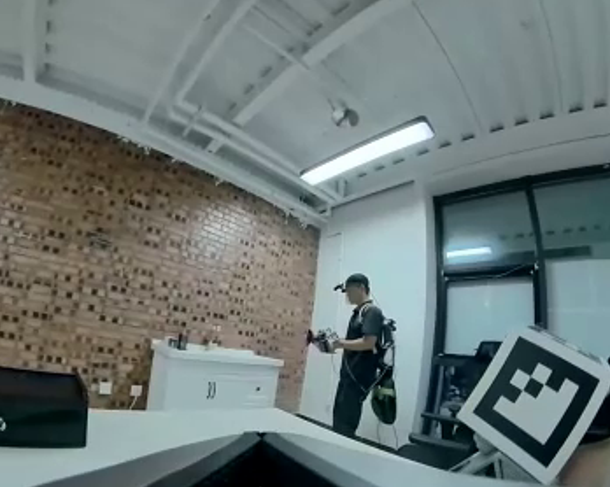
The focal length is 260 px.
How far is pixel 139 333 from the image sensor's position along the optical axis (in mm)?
1708

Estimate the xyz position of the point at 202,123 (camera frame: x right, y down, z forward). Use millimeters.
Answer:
(-826, -1058, 2135)

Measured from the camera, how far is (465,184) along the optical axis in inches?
102.95

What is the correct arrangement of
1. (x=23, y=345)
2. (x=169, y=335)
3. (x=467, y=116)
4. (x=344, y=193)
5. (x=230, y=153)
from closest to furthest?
(x=23, y=345), (x=169, y=335), (x=467, y=116), (x=230, y=153), (x=344, y=193)

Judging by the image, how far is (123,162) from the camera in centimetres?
191.6

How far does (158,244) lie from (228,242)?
69.3cm

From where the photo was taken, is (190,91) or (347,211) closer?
(190,91)

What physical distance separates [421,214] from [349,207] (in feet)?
3.035

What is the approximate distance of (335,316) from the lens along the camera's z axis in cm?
292.2

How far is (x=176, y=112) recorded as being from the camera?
6.548 feet

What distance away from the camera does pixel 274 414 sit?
0.574 meters

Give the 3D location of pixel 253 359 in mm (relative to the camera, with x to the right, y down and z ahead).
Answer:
(-386, 896, 1872)

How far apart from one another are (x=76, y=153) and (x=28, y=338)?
4.832 ft

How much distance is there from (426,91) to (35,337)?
3.414m

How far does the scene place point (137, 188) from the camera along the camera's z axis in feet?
6.433

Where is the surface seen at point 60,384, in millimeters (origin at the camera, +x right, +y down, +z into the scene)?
(-385, 206, 266)

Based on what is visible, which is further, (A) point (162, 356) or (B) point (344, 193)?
(B) point (344, 193)

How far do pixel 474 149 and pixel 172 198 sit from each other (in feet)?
9.048

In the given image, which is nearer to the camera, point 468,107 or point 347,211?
point 468,107

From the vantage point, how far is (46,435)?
0.170 meters

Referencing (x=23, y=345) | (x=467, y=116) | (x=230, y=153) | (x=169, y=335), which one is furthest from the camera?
(x=230, y=153)

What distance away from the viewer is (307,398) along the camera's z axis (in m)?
2.695

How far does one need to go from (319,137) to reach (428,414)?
2.452 m
